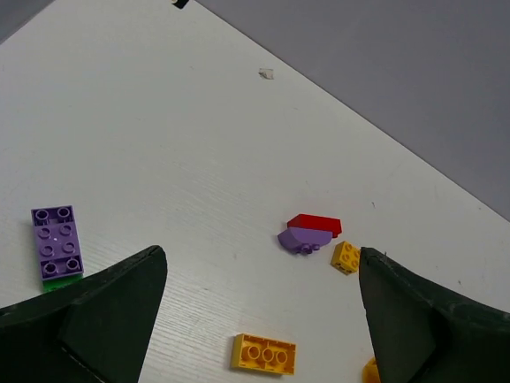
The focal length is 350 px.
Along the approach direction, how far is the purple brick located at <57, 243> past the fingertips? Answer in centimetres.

I'd say 8.5 centimetres.

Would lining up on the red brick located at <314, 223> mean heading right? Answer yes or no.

yes

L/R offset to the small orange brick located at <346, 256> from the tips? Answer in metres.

I'd say 0.099 metres right.

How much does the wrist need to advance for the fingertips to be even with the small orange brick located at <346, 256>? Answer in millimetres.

About 167 millimetres.

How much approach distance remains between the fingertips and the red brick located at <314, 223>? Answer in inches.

Close to 7.4 inches.

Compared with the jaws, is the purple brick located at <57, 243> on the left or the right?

My answer: left.

